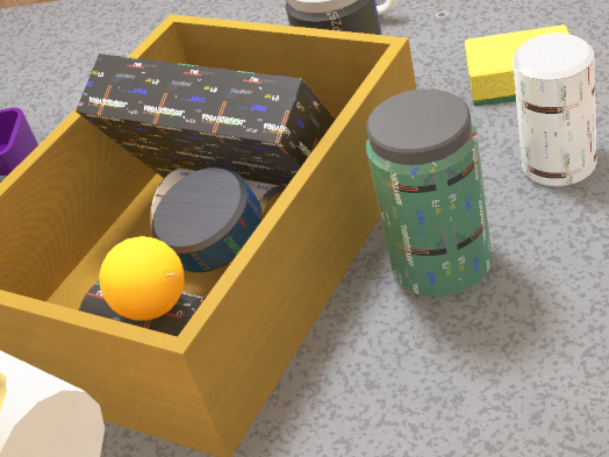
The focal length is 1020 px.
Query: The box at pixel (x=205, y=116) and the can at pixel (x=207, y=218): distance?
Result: approx 8.6 cm
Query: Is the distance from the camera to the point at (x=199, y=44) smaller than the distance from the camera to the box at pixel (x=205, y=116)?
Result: no
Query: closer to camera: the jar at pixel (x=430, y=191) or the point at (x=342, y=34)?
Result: The jar at pixel (x=430, y=191) is nearer.
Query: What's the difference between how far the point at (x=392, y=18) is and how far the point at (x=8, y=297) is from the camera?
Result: Looks like 41.0 cm.
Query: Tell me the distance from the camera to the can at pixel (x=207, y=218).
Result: Roughly 80.1 cm from the viewpoint.
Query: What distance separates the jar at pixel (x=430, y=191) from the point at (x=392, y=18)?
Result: I'd say 46.8 cm.
